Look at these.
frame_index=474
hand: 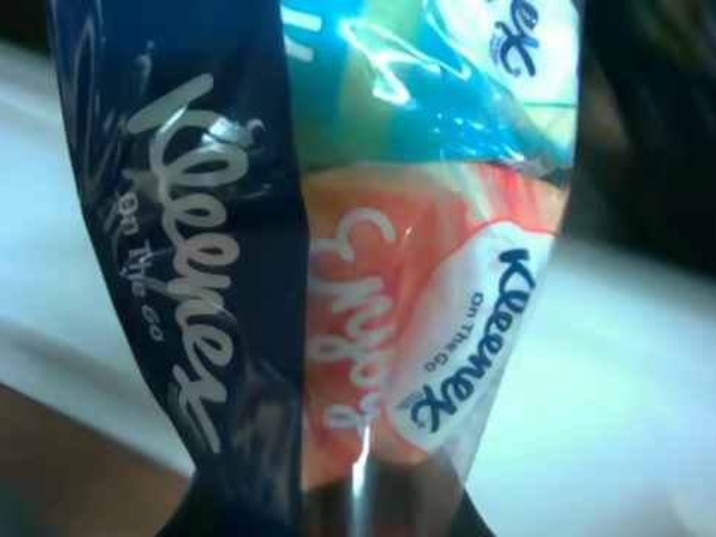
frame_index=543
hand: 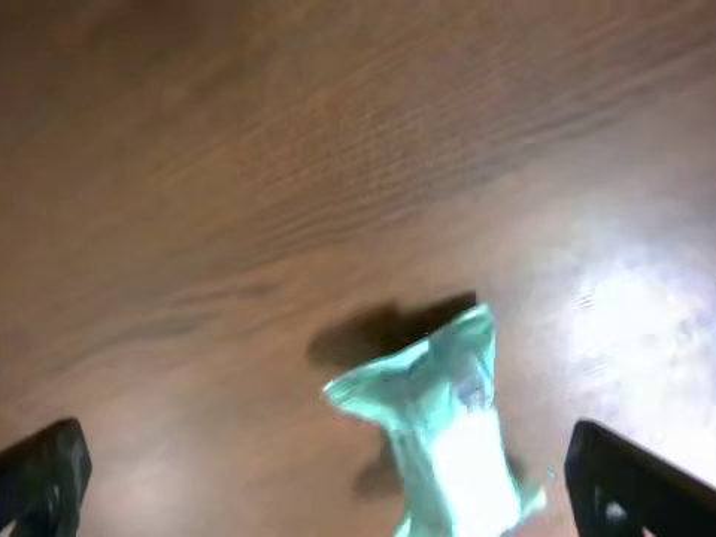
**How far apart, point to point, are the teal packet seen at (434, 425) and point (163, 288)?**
13.9 centimeters

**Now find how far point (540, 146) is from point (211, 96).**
13.5 centimeters

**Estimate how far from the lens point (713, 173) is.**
20.3 centimeters

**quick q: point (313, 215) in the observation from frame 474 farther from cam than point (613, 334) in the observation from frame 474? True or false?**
false

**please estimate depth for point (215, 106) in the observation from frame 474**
6.3 centimeters

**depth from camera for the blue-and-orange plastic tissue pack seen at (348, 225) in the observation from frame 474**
6.5 centimeters

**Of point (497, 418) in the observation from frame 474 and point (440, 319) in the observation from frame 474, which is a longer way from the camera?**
point (497, 418) in the observation from frame 474

